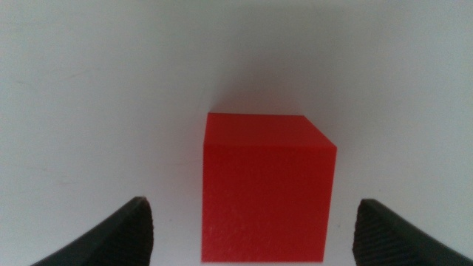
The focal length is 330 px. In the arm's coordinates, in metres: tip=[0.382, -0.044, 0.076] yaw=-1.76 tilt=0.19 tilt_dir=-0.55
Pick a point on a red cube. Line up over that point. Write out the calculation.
Red cube: pixel (267, 188)
Where the gripper would land: (251, 222)
Offset right in the image ≈ 0.006 m
Offset up in the image ≈ 0.013 m
Image right, in the arm's axes = (cos(yaw), sin(yaw)) = (cos(-1.76), sin(-1.76)) = (-0.188, -0.982)
Image up, in the arm's axes = (-sin(yaw), cos(yaw)) = (0.982, -0.188)
Move = offset right × image right + offset up × image up = 0.006 × (-0.188, -0.982) + 0.013 × (0.982, -0.188) = (0.012, -0.008) m
Target = tip + move = (0.382, -0.044) + (0.012, -0.008) = (0.394, -0.052) m
Length of the move = √(0.012² + (-0.008)²) = 0.014 m
Lined up before the move (within 0.02 m)? 0.014 < 0.02, so yes
